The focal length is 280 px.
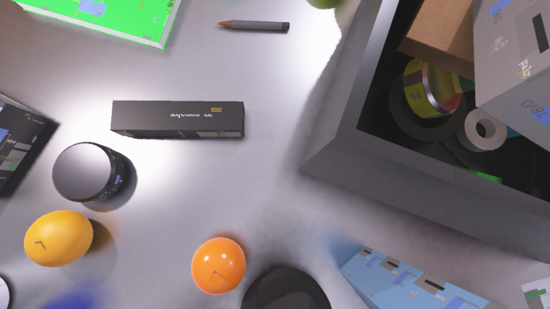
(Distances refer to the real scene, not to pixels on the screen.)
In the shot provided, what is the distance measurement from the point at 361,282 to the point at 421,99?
238 millimetres

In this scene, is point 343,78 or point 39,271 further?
point 39,271

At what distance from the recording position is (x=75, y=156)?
15.05 inches

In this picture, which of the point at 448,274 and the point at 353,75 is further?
the point at 448,274

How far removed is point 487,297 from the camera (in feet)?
1.350

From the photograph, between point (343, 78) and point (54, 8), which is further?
point (54, 8)

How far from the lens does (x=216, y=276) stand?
1.104ft

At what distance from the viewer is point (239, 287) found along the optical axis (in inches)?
15.64

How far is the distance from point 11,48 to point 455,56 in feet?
2.066

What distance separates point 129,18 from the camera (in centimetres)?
43.3

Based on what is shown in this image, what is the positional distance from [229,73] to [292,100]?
112mm

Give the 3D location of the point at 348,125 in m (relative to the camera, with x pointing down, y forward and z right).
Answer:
(-0.022, 0.215, 0.058)

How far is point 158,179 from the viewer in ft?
1.367

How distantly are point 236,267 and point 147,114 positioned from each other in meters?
0.245

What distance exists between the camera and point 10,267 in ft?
1.271

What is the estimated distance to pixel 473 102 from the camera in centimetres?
45.9

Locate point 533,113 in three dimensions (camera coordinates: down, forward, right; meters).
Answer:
(-0.029, 0.193, 0.181)
